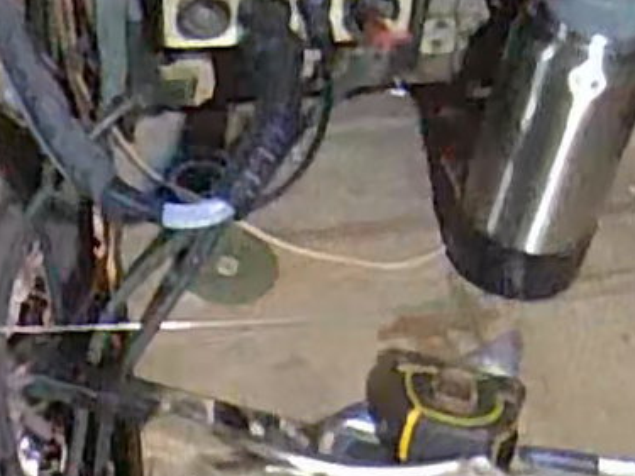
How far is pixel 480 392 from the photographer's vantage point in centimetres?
71.9

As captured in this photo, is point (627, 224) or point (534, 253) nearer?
point (534, 253)

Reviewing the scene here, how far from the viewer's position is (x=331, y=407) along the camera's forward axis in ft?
2.501

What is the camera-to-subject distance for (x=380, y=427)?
2.407 feet

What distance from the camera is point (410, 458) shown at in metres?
0.695

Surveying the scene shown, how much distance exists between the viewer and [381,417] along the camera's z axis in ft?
2.417

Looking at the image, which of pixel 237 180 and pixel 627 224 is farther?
pixel 627 224

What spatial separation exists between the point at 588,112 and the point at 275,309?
0.809 ft

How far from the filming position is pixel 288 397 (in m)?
0.763

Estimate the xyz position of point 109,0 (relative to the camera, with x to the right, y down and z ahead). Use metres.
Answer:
(-0.145, -0.165, 0.799)

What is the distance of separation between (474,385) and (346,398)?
9.2 centimetres

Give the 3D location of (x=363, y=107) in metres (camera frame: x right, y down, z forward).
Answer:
(0.038, -0.110, 0.990)

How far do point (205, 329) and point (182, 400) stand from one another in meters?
0.057

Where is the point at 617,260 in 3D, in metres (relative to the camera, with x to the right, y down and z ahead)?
(0.218, 0.015, 0.873)

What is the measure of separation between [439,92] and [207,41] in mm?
326

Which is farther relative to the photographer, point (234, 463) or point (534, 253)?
point (534, 253)

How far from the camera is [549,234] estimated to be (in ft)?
2.659

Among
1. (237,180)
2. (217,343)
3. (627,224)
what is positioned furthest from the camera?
(627,224)

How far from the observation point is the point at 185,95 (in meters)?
0.793

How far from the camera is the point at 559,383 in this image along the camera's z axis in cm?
80.2

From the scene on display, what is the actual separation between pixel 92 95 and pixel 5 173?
0.317 metres

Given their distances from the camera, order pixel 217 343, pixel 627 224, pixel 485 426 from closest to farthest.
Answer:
1. pixel 485 426
2. pixel 217 343
3. pixel 627 224

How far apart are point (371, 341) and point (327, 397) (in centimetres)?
5.7
